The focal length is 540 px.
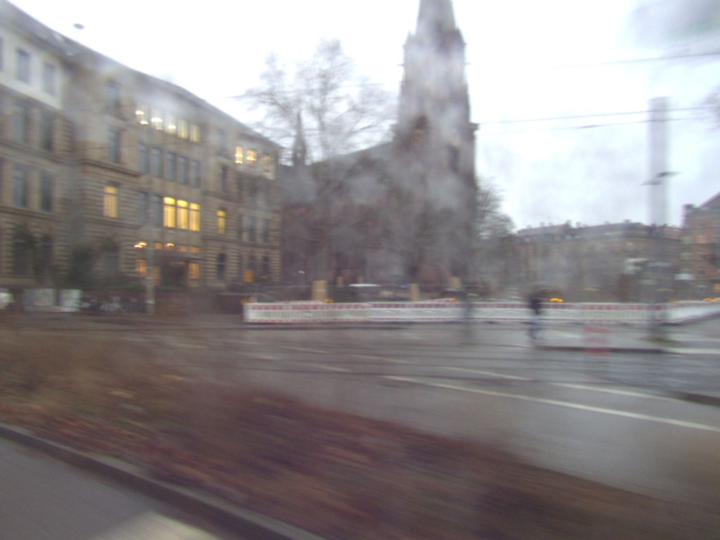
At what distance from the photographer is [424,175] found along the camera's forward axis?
43.0 meters

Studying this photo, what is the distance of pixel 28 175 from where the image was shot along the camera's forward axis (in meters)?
37.6

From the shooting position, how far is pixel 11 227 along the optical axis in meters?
35.7

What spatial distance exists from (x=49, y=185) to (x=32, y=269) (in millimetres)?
8362

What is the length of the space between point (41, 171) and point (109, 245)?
911 centimetres

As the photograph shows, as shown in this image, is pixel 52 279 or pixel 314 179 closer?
pixel 52 279

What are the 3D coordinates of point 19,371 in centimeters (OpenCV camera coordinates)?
(-540, 156, 817)

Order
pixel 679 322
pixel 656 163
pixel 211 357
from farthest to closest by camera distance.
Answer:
pixel 679 322 > pixel 656 163 > pixel 211 357

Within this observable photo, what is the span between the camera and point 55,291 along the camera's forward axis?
34422 mm

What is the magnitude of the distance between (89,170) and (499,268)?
5549 centimetres

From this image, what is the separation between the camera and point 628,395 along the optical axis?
1081 inches

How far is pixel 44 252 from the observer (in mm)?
35564

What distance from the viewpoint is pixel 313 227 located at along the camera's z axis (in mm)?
47828

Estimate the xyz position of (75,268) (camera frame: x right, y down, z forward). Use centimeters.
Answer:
(-1913, -12, 3508)

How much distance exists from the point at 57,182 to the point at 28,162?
311cm

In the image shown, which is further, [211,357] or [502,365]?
[211,357]

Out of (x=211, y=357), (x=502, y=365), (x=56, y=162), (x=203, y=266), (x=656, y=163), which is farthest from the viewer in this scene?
(x=203, y=266)

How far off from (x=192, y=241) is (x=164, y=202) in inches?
211

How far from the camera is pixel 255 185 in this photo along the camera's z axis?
40750mm

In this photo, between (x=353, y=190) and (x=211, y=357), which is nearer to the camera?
(x=211, y=357)

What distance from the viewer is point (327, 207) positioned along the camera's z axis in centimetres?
4196

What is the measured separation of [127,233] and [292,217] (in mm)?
15042

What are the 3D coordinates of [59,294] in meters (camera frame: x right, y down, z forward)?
(-19.85, 1.56, 34.28)
